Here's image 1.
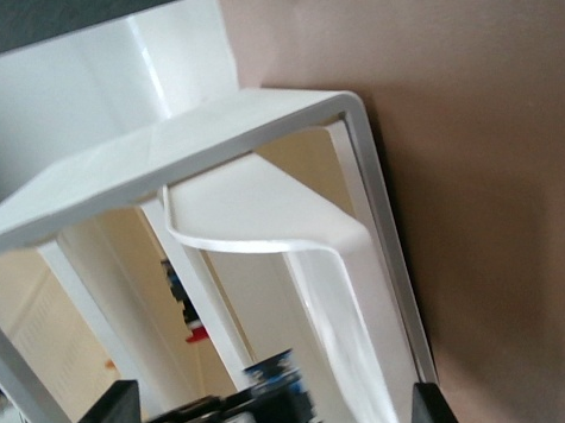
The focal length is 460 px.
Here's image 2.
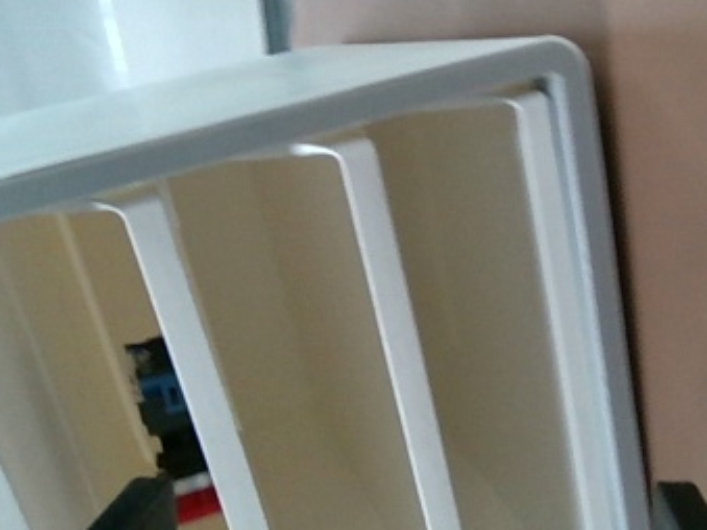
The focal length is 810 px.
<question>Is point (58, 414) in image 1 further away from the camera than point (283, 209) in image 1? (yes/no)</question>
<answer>yes</answer>
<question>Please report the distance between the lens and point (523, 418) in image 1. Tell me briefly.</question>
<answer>About 27.3cm.</answer>
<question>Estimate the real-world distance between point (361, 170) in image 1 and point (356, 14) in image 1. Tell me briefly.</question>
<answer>Roughly 10.1cm.</answer>
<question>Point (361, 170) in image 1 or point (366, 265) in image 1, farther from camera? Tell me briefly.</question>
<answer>It would be point (361, 170) in image 1.</answer>
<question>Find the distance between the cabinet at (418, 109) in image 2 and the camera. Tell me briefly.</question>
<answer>Somewhere near 25.6cm.</answer>
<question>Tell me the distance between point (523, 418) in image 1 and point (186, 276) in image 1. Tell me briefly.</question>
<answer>Roughly 23.6cm.</answer>
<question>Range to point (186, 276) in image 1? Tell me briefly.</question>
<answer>About 31.6cm.</answer>
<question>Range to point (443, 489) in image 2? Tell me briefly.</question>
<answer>The camera is 29.9cm from point (443, 489) in image 2.</answer>
